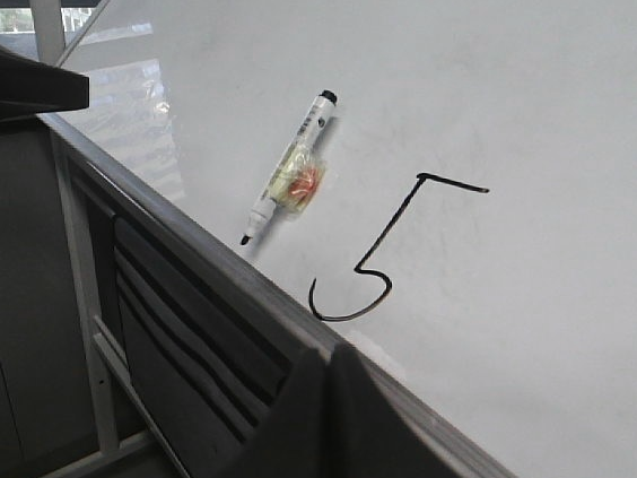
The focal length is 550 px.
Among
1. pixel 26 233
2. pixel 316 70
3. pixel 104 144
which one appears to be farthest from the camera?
pixel 26 233

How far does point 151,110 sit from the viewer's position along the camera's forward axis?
601mm

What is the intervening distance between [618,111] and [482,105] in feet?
0.26

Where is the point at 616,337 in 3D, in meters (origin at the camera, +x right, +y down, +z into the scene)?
(0.137, 0.045, 0.254)

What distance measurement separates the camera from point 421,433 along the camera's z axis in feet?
0.93

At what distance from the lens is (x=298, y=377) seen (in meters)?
0.10

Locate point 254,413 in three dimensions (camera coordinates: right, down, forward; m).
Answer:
(-0.060, 0.163, 0.523)

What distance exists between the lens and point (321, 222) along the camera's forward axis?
1.285 ft

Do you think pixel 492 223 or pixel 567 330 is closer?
pixel 567 330

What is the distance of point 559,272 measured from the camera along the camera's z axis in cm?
28.1

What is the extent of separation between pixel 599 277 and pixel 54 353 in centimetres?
105.5

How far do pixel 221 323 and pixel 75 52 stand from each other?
0.50 meters

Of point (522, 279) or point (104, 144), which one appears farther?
point (104, 144)

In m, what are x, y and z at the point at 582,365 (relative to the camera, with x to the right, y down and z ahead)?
(0.123, 0.059, 0.257)

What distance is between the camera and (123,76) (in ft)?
2.21

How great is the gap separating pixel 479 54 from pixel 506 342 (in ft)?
0.65

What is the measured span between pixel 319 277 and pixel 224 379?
0.24m

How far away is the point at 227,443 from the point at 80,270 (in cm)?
52.4

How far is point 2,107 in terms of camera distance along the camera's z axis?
1.139 feet

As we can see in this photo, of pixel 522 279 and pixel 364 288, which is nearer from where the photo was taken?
pixel 522 279

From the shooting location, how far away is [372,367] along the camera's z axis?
1.047ft

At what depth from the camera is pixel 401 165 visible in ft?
1.22

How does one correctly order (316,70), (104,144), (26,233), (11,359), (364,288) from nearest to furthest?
(364,288), (316,70), (104,144), (26,233), (11,359)
